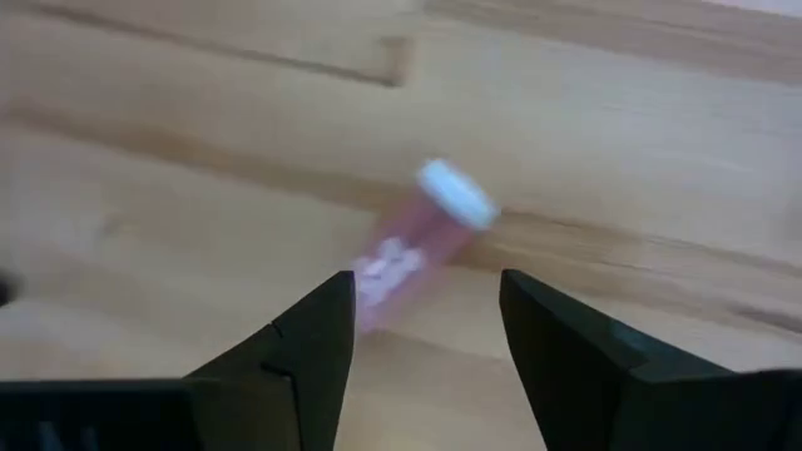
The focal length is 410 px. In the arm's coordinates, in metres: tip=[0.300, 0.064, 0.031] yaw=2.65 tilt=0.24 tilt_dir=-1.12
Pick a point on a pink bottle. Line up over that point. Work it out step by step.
Pink bottle: at (449, 211)
Going straight down, the gripper lands at: (447, 251)
Offset right in the picture ≈ 0.000 m
Offset up in the picture ≈ 0.016 m
Picture right, in the arm's axes = (cos(yaw), sin(yaw)) = (cos(2.65), sin(2.65)) = (-0.882, 0.472)
Picture up, in the arm's axes = (-sin(yaw), cos(yaw)) = (-0.472, -0.882)
Move = offset right × picture right + offset up × picture up = 0.000 × (-0.882, 0.472) + 0.016 × (-0.472, -0.882) = (-0.008, -0.014) m
Goal = tip + move = (0.300, 0.064) + (-0.008, -0.014) = (0.292, 0.050) m
Length of the move = √((-0.008)² + (-0.014)²) = 0.016 m
Lined up already (within 0.02 m)? 0.016 < 0.02, so yes
